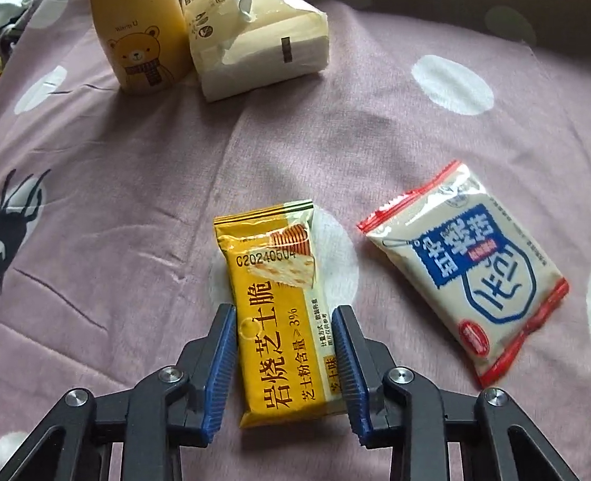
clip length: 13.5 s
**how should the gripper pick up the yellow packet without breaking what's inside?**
squeeze gently by its sides

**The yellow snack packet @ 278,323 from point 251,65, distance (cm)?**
15.7 cm.

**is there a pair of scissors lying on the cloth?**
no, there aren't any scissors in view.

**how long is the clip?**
13.5 s

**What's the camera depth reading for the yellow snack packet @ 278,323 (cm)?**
11.2 cm.

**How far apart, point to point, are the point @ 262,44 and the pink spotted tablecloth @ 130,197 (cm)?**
12.1 cm.

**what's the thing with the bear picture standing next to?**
it's next to a soft, pale cream-coloured pack.

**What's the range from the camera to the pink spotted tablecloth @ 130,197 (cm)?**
16.8 cm.

